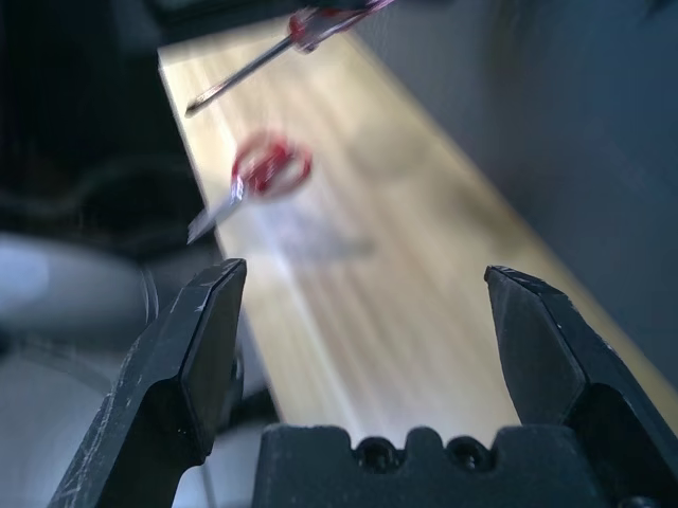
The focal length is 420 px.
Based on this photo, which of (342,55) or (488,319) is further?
(342,55)

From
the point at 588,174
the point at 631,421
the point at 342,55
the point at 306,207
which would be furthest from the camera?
the point at 342,55

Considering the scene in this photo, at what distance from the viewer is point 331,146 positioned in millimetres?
491

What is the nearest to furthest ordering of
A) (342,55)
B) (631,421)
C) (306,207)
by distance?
(631,421) < (306,207) < (342,55)

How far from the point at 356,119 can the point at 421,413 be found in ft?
1.153

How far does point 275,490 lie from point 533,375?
6.8cm

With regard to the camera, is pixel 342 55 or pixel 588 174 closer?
pixel 588 174

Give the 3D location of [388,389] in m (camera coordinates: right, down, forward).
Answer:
(0.045, 0.107, 0.333)

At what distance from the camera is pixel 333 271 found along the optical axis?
39.6 centimetres

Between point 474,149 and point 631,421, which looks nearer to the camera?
point 631,421

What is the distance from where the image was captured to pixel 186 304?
0.096m

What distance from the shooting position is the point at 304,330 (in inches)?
14.33

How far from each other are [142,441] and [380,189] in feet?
1.317

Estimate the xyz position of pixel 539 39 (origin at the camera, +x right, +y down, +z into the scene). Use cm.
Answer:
(16.4, -17.0, 32.8)

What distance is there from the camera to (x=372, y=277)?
39.1 cm

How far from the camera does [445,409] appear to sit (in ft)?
1.062

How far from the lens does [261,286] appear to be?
39.0 cm

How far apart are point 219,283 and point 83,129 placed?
961mm

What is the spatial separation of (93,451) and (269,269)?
1.102 feet

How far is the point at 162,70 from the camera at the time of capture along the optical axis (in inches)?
23.55

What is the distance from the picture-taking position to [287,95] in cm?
54.9

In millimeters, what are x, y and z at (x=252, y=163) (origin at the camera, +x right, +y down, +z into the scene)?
(-90, -105, 480)

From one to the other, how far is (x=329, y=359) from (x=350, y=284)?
7.4 cm
